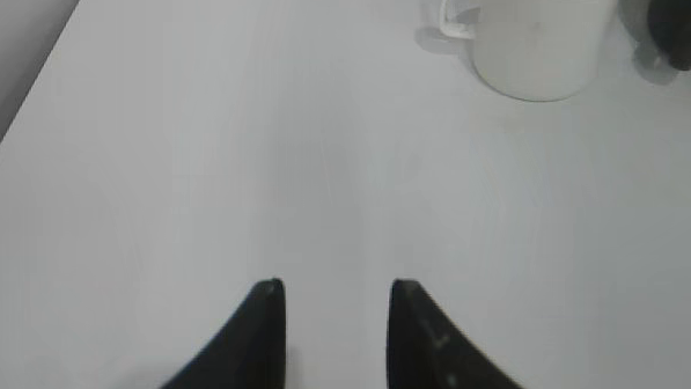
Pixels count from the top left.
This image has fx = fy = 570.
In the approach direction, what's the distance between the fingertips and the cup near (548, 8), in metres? 0.271 metres.
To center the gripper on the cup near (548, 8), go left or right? Right.
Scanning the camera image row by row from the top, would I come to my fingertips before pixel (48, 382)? Yes.
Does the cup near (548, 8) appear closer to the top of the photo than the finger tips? Yes.
